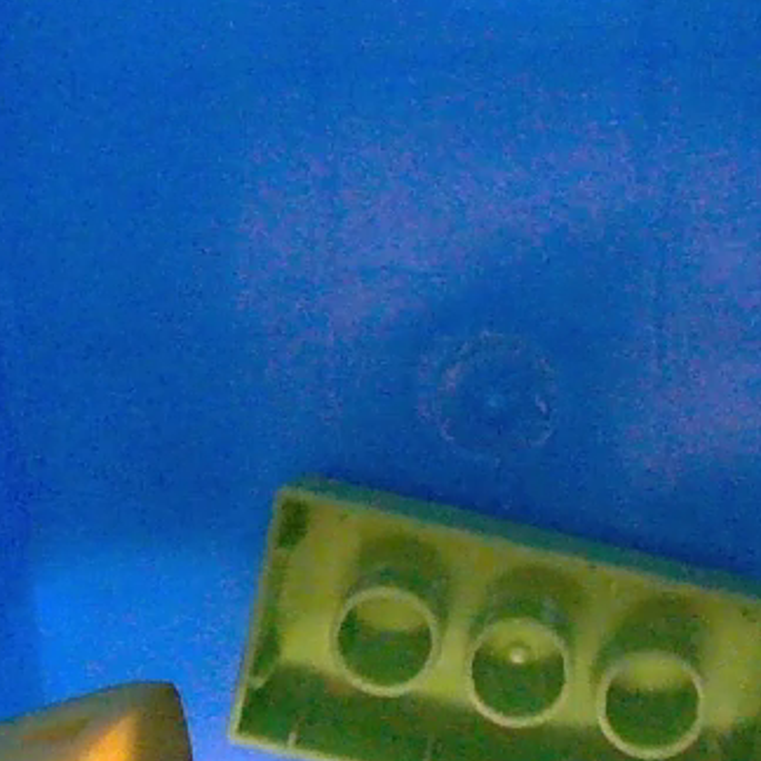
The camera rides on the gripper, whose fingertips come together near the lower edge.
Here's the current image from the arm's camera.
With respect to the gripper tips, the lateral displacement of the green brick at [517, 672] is 0.1 centimetres right.
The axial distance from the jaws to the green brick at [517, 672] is 1.3 centimetres.
